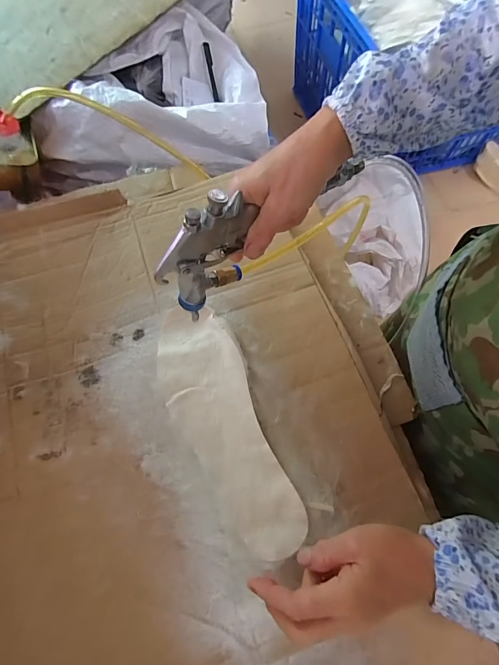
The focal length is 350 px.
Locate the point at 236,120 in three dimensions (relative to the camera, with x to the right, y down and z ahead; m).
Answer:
(-0.023, -0.375, 0.624)

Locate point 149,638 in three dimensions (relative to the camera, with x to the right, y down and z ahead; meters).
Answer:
(-0.090, 0.277, 0.319)

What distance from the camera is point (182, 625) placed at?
1.061ft

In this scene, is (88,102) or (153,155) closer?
(88,102)

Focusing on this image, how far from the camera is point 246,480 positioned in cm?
34.3

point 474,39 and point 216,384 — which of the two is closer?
point 474,39

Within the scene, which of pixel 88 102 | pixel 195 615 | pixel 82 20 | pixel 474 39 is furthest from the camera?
pixel 82 20

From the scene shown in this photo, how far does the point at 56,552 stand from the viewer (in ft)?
1.130

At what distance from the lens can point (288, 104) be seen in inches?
62.82

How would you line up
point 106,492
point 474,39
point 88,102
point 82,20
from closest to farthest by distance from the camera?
1. point 474,39
2. point 106,492
3. point 88,102
4. point 82,20

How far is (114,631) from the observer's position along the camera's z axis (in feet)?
1.053

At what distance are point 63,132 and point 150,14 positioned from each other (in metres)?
0.264

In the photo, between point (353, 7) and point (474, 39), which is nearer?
point (474, 39)

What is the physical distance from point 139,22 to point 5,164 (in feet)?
1.142

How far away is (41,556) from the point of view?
34.4 cm

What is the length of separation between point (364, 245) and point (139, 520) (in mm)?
976

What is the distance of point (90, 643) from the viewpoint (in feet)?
1.038

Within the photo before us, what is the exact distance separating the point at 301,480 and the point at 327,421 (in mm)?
67

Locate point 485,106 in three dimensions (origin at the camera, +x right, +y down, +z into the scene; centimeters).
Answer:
(18.4, -17.6, 27.5)

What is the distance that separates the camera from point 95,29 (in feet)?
1.993

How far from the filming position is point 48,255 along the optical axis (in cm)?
47.0

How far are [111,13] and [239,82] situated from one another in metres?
0.245

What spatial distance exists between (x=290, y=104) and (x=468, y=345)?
1683 mm
